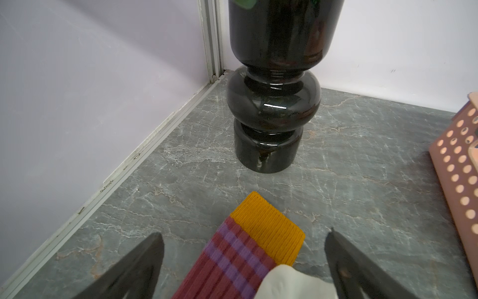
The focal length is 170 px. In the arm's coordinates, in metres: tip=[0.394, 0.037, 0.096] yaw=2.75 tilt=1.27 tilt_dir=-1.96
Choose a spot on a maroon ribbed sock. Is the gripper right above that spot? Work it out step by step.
Maroon ribbed sock: pixel (233, 261)
Going straight down, the gripper lands at: (240, 274)
Offset right in the picture: about -0.007 m
Offset up in the picture: about 0.010 m
Picture right, in the arm's axes = (cos(yaw), sin(yaw)) = (cos(2.75), sin(2.75)) = (-0.924, 0.382)
Picture up, in the arm's axes = (-sin(yaw), cos(yaw)) = (-0.382, -0.924)
Move = offset right * picture right + offset up * picture up = -0.007 * (-0.924, 0.382) + 0.010 * (-0.382, -0.924) = (0.003, -0.012) m
Target = tip + move = (0.394, 0.037) + (0.003, -0.012) = (0.397, 0.025) m
Length of the move = sqrt(0.003^2 + (-0.012)^2) = 0.012 m
Lined up (within 0.02 m)? 0.012 < 0.02, so yes
